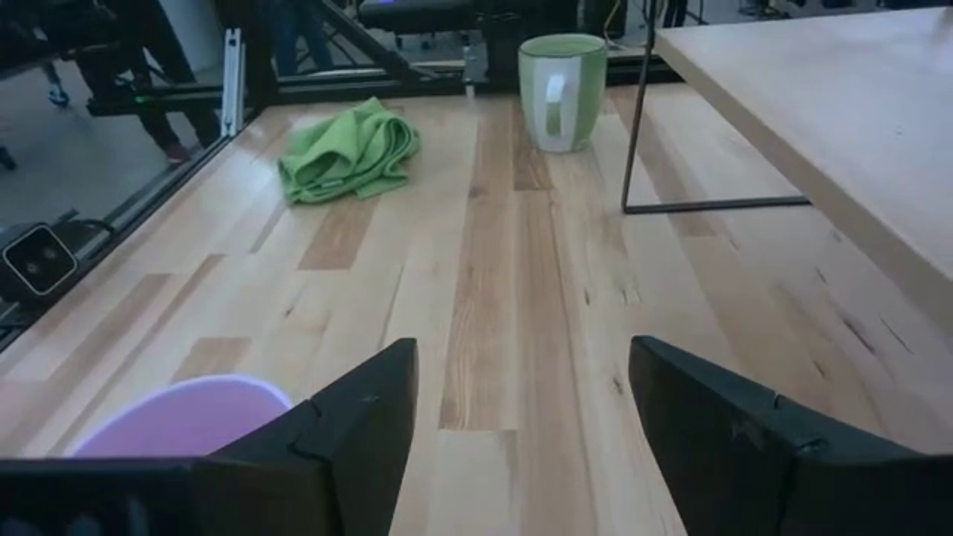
Prompt: Does the end effector have to travel left to line up with the green cloth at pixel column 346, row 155?
a: No
b: Yes
Response: b: Yes

Prompt: gripper to the green mug: go left or go right?
a: left
b: right
Response: b: right

Prompt: Determine the axial distance between the fingertips and the green mug.
a: 19.1cm
b: 81.7cm
c: 168.9cm
d: 39.5cm
Response: d: 39.5cm

Prompt: How far to go forward till I'm level with the green cloth?
a: 13.8cm
b: 38.2cm
c: 22.9cm
Response: b: 38.2cm

